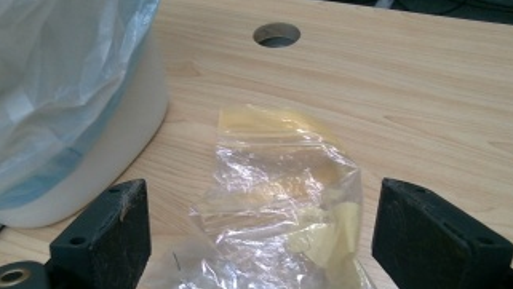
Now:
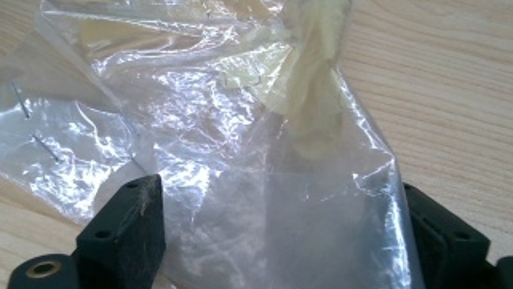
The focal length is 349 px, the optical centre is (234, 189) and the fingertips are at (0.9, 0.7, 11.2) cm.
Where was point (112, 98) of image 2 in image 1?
[224, 256]
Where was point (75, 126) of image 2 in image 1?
[204, 274]
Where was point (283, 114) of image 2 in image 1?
[325, 268]
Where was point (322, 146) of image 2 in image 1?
out of view
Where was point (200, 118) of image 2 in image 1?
[275, 269]
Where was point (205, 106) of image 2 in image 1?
[278, 262]
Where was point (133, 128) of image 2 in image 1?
[236, 275]
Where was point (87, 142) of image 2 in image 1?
[211, 284]
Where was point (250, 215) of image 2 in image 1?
out of view
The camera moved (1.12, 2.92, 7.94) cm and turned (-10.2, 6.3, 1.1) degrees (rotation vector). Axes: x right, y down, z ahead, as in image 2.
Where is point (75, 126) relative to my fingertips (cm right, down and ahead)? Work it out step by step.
Same point in image 1: (204, 274)
Lens distortion: small
With the camera's turn undone = (204, 274) rotated by (10.2, -6.3, -1.1) degrees = (167, 212)
Shift in x = 167 - 75 = 92 px
Pixels from centre = 167 - 234 = -67 px
Depth = (focal length × move right - pixels from centre × move ahead) / shift = (349 × 1.12 - (-67) × 7.94) / 92 = (390.88 - (-531.98)) / 92 = 922.86 / 92 = 10.0 cm
Right of the camera = (x - centre x) × depth / focal length = (75 - 234) × 10.0 / 349 = -4.6 cm
Down from the camera = (y - centre y) × depth / focal length = (126 - 189) × 10.0 / 349 = -1.8 cm
From the fingertips = (right, down, depth) - fingertips = (-4.6, -1.8, 10.0) - (0.9, 0.7, 11.2) = (-5.5, -2.5, -1.2) cm
Between the fingers? no
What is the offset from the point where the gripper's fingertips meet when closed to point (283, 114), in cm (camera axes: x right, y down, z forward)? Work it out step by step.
Same point in image 1: (325, 268)
Lens distortion: small
With the camera's turn undone = (325, 268) rotated by (10.2, -6.3, -1.1) degrees = (284, 202)
Shift in y = 202 - 114 = 88 px
Pixels from centre = 202 - 189 = 13 px
Depth = (focal length × move down - pixels from centre × move ahead) / shift = (349 × 2.92 - 13 × 7.94) / 88 = (1019.08 - 103.22) / 88 = 915.86 / 88 = 10.4 cm
Right of the camera = (x - centre x) × depth / focal length = (283 - 234) × 10.4 / 349 = 1.5 cm
Down from the camera = (y - centre y) × depth / focal length = (114 - 189) × 10.4 / 349 = -2.2 cm
From the fingertips = (right, down, depth) - fingertips = (1.5, -2.2, 10.4) - (0.9, 0.7, 11.2) = (0.6, -2.9, -0.8) cm
Between the fingers? no
